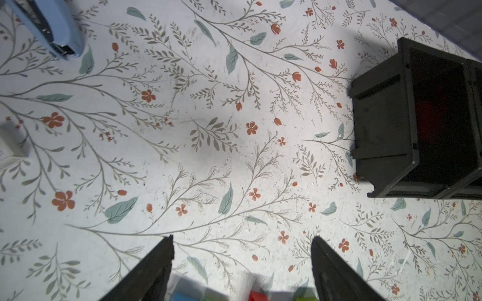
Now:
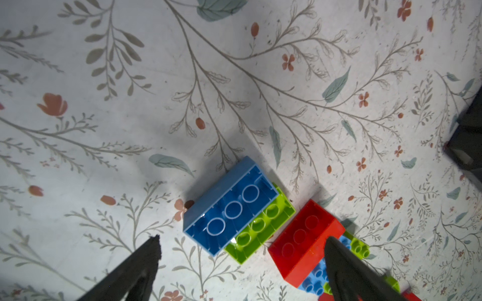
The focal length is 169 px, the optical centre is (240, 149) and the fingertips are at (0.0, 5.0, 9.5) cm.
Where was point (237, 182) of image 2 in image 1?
out of view
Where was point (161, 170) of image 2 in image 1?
out of view
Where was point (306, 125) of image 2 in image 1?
[216, 239]
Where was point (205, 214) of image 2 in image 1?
out of view
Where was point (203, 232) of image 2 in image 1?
out of view
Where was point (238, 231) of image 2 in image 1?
out of view
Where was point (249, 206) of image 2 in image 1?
out of view
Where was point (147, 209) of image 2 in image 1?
out of view
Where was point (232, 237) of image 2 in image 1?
out of view
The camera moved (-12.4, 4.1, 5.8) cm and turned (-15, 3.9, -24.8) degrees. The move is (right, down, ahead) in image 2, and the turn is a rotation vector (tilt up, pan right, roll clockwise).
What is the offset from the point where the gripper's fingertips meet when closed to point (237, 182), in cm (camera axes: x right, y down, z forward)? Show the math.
Match in image 1: out of view, so can't triangulate
Estimated depth ≈ 11.2 cm
Right of the camera ≈ -0.2 cm
Down from the camera ≈ 2.0 cm
Offset = (right, down, depth) - fingertips = (-0.2, 2.0, 11.2) - (0.0, 5.0, 9.5) = (-0.2, -3.0, 1.7) cm
Would closing now pinch that exact spot? no
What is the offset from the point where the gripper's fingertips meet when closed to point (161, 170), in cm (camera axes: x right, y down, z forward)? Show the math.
Match in image 1: out of view, so can't triangulate
Estimated depth ≈ 11.9 cm
Right of the camera = (x - centre x) * depth / focal length = (161 - 240) * 11.9 / 169 = -5.6 cm
Down from the camera = (y - centre y) * depth / focal length = (170 - 149) * 11.9 / 169 = 1.5 cm
Offset = (right, down, depth) - fingertips = (-5.6, 1.5, 11.9) - (0.0, 5.0, 9.5) = (-5.6, -3.5, 2.4) cm
Would closing now pinch that exact spot? no
